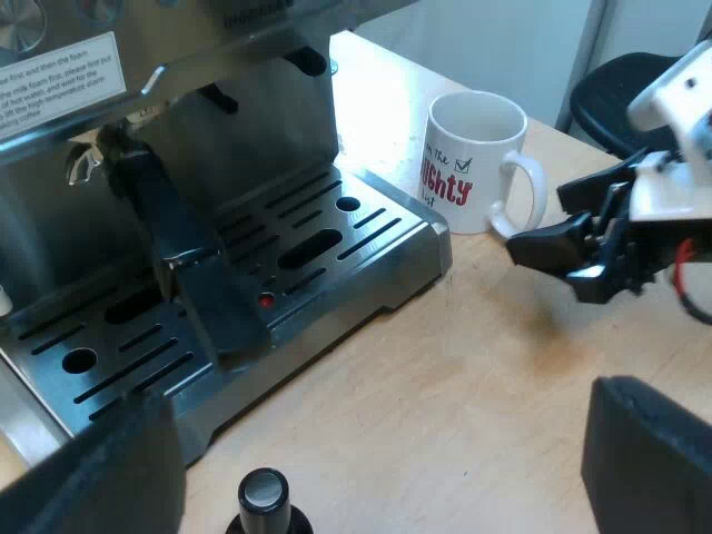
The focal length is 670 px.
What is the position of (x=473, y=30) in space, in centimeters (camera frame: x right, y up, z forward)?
(23.4, 54.9, 147.1)

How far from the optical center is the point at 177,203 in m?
0.275

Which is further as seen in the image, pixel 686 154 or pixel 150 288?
pixel 150 288

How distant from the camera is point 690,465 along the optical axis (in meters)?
0.086

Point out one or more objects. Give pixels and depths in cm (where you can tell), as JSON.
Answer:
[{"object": "black knob", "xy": [263, 495], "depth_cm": 32.6}, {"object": "white mug", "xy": [473, 161], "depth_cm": 52.8}, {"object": "black chair", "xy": [624, 95]}, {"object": "espresso machine", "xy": [167, 111]}]

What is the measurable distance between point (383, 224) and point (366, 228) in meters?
0.013

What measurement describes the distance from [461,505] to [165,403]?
0.325 metres

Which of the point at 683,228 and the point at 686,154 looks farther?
the point at 683,228

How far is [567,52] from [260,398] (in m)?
1.175

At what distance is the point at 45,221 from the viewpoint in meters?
0.388

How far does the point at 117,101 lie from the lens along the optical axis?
256 mm

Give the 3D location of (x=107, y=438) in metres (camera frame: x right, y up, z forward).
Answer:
(-0.036, -0.022, 0.096)

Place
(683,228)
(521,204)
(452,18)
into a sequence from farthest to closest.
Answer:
(452,18), (521,204), (683,228)

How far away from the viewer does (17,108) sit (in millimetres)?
229

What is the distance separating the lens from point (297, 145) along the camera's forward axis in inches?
20.40

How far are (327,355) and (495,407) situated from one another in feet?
0.397

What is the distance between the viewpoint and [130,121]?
30.4 centimetres

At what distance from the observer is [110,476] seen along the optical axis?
0.091 meters
